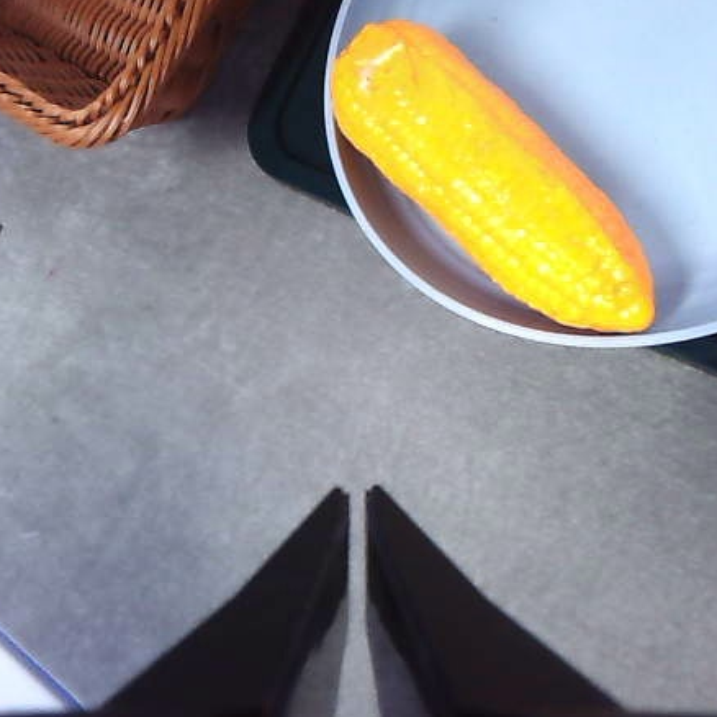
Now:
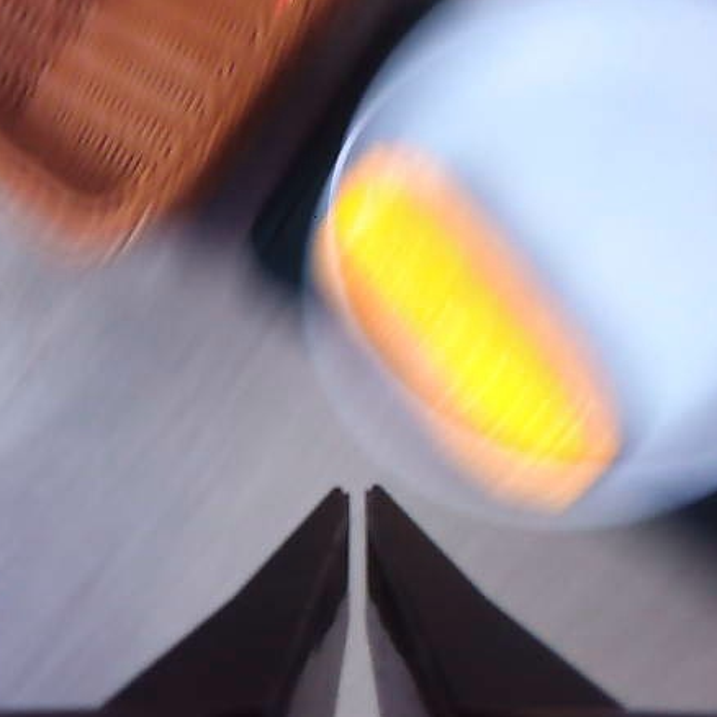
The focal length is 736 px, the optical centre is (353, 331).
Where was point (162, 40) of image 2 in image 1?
out of view
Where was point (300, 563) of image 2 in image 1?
on the gripper
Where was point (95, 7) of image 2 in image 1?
out of view
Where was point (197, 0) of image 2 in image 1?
out of view
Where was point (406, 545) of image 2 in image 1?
on the gripper
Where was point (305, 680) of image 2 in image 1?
on the gripper
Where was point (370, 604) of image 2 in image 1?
on the gripper
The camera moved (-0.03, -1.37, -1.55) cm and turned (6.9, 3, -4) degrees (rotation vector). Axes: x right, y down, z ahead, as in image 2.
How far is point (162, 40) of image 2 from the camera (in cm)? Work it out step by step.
Match in image 1: out of view, so can't triangulate
Depth by eye ≈ 36.4 cm
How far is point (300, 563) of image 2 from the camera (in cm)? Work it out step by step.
Match in image 1: it moves with the camera, so can't triangulate
Depth by eye ≈ 9.2 cm
